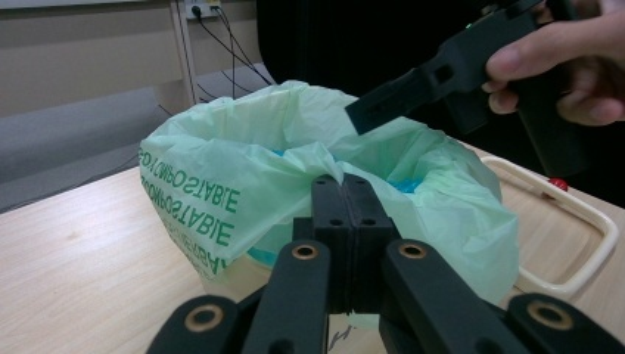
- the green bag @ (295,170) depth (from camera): 14.2 cm.
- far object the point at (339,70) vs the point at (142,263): The point at (339,70).
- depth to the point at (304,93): 26.9 cm.
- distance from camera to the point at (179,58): 150.7 cm.
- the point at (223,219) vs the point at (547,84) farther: The point at (547,84).
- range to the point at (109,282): 28.0 cm.
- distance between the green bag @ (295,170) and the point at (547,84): 17.3 cm.
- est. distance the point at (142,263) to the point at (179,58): 144.9 cm.
